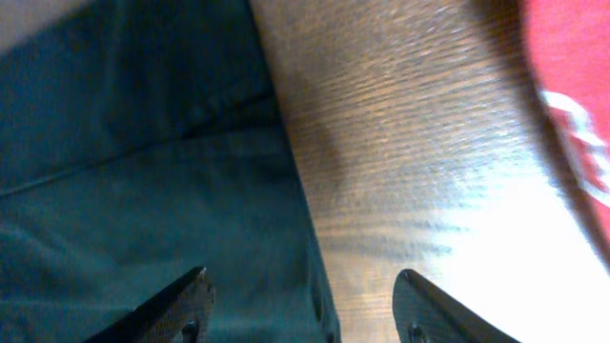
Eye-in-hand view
With the red cloth seen at [566, 23] as reference, answer right or left: where is the black garment seen at [151, 191] in the image?
left
Does moving the black garment seen at [151, 191] to where the red cloth seen at [566, 23] is mean moving it farther from the camera or closer to the camera?
closer
